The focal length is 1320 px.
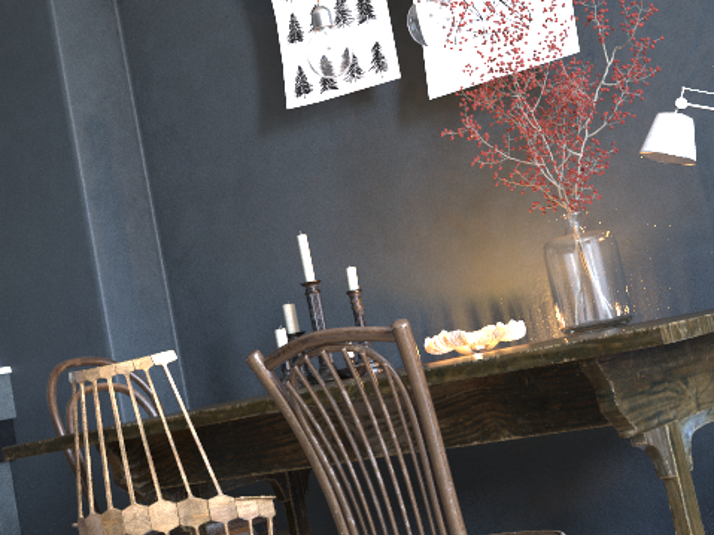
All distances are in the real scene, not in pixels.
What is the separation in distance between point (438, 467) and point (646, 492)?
58.5 inches

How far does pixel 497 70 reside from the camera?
3159 mm

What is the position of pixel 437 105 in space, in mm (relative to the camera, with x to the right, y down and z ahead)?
(227, -461, 3740)

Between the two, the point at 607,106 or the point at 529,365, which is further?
the point at 607,106

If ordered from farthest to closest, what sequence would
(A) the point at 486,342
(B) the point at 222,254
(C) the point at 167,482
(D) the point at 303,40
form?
1. (B) the point at 222,254
2. (D) the point at 303,40
3. (A) the point at 486,342
4. (C) the point at 167,482

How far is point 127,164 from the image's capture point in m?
4.33

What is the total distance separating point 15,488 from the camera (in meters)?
4.41

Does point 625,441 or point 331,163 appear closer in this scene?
point 625,441

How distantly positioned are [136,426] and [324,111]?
1506 mm

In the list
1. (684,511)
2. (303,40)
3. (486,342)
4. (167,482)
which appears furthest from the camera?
(303,40)

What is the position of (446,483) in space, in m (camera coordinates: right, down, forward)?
(0.14, 0.34, 2.13)

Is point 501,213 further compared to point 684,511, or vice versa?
point 501,213

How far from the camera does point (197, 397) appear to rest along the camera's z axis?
170 inches

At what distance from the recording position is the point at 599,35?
314 centimetres

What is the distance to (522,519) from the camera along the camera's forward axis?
367 cm

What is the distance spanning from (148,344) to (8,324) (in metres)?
0.52

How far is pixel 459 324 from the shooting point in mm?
3742

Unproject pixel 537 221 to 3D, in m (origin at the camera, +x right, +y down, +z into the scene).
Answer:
(0.48, -0.13, 3.58)

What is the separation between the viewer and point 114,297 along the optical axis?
4170mm

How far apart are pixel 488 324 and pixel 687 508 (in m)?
1.29

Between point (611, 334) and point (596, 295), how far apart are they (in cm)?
104

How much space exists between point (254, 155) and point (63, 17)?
0.79 m

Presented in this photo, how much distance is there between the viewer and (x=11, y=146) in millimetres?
4339
